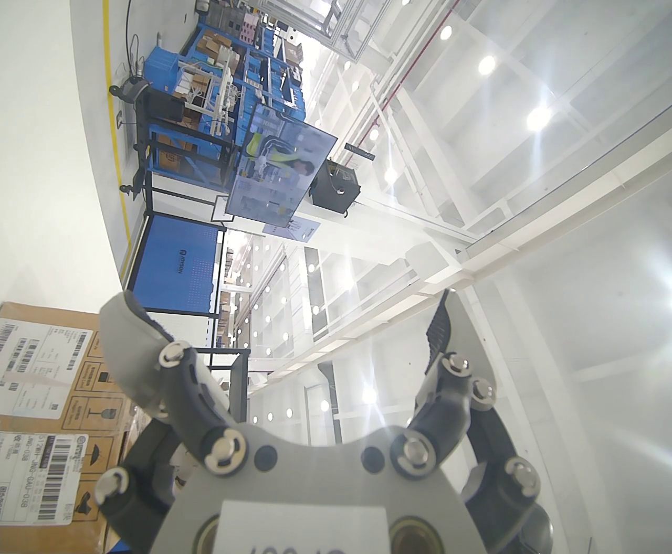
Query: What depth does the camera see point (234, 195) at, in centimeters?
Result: It's about 295.4 centimeters away.
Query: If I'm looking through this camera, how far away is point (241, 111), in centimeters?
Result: It's roughly 357.1 centimeters from the lens.
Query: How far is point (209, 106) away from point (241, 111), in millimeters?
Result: Around 1045 millimeters, point to point.
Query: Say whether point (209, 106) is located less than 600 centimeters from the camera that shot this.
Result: yep
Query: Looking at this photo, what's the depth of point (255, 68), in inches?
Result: Point (255, 68) sits about 181.8 inches away.
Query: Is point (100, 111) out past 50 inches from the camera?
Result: yep
